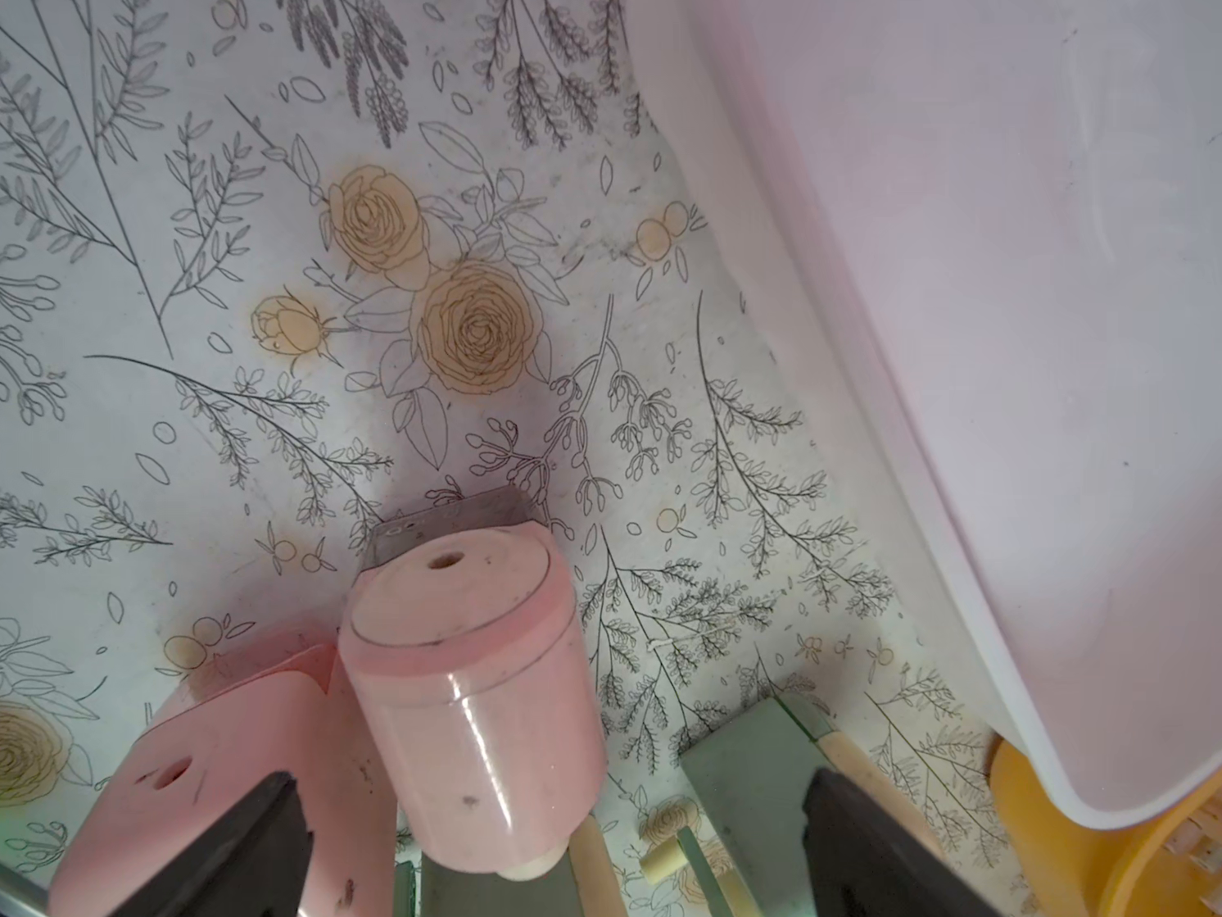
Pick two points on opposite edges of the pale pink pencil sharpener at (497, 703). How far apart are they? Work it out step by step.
True size: about 4.9 cm
Edge pixels: (371, 730), (592, 684)
Apparent size = sqrt((592 - 371)^2 + (730 - 684)^2) = 226 px
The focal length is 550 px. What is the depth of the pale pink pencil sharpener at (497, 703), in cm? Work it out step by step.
Distance from the camera = focal length * true size / apparent size = 550 * 4.9 / 226 = 11.9 cm
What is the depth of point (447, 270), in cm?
17.2
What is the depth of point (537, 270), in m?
0.178
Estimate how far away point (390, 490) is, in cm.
18.5
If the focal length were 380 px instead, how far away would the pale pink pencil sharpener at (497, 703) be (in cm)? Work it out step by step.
Distance from the camera = focal length * true size / apparent size = 380 * 4.9 / 226 = 8.2 cm
